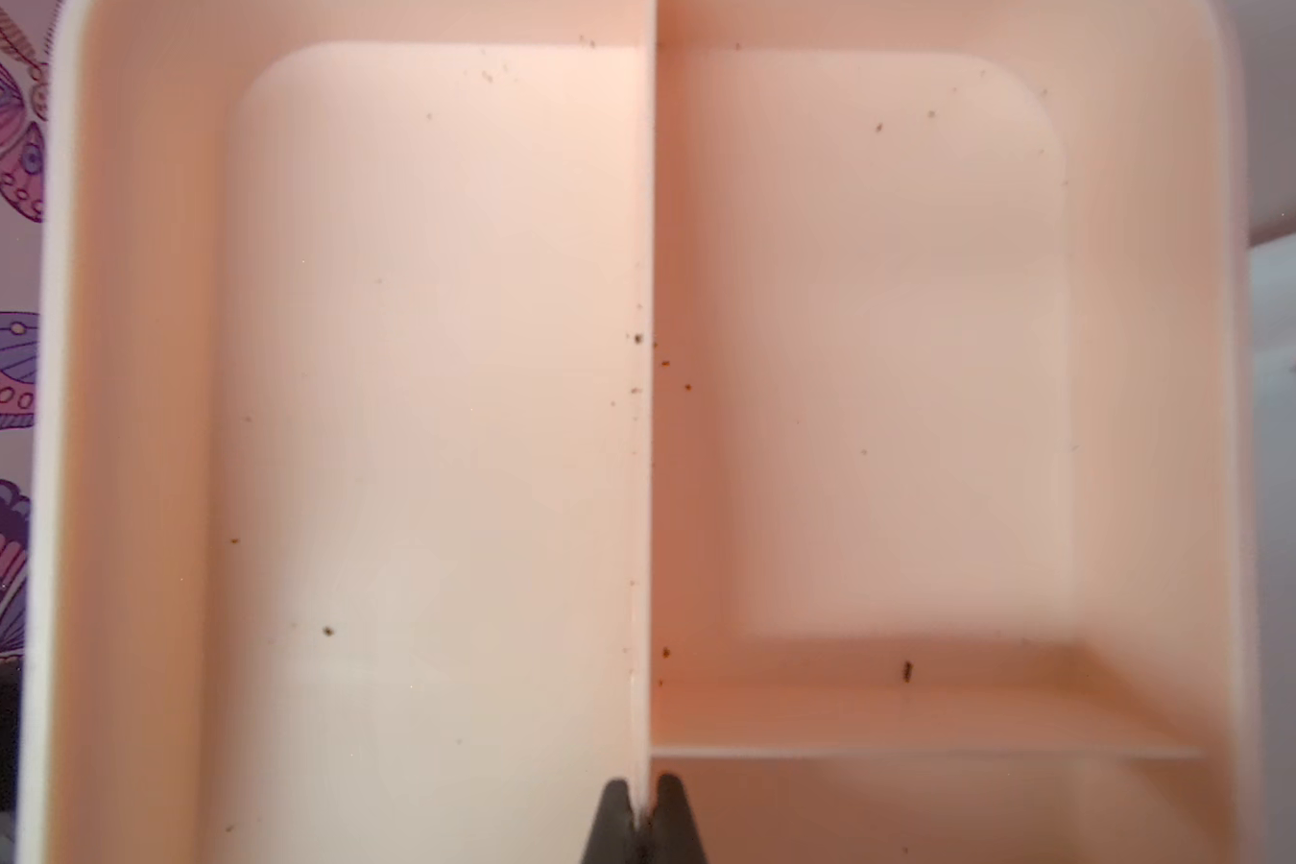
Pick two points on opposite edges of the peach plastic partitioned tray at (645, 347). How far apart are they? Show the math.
True span ≈ 15.4 cm
Edges: (39, 460), (1240, 460)
Apparent span = 1240 - 39 = 1201 px
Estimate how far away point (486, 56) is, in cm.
10.6
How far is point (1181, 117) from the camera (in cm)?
8.9
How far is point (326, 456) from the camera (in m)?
0.101
